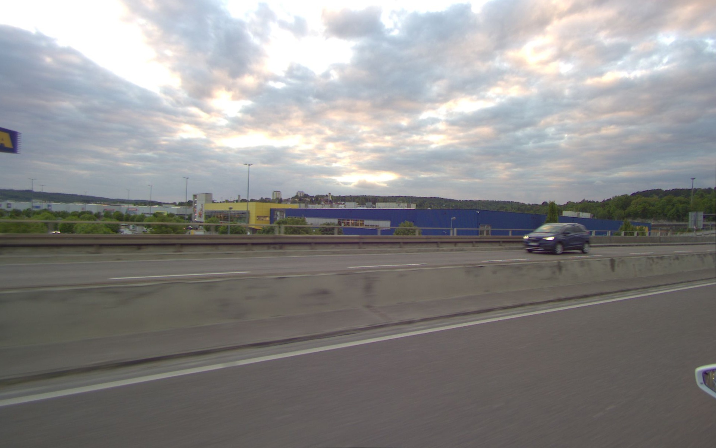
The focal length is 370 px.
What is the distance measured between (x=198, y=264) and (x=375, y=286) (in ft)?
22.6

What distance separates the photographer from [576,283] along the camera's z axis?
9140mm

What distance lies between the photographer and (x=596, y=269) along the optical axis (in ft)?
32.3

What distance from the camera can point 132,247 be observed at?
12388mm

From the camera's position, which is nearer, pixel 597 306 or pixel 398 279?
pixel 398 279

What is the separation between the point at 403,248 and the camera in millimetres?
17636

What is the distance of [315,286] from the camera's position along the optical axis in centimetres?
567

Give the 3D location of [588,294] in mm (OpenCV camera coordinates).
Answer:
(5141, 1470, 8287)

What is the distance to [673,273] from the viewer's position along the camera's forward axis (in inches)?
476

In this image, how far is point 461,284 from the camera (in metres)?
7.25

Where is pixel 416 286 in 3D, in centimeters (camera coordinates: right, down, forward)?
(101, 105, 667)

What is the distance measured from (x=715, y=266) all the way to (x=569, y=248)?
18.7 feet

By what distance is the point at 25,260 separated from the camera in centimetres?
1053

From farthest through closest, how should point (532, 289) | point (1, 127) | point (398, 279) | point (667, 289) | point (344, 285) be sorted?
point (1, 127) → point (667, 289) → point (532, 289) → point (398, 279) → point (344, 285)

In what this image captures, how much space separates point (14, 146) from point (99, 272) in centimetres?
6379

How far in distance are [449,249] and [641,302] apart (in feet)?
37.3

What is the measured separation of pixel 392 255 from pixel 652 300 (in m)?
9.06

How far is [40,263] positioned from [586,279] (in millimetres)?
15085

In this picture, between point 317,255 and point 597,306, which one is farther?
point 317,255

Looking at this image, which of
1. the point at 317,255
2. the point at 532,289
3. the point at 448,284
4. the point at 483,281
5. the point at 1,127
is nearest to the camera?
the point at 448,284

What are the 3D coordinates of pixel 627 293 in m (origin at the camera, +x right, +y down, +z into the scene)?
(6.34, 1.53, 8.75)

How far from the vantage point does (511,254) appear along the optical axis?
18.0 meters
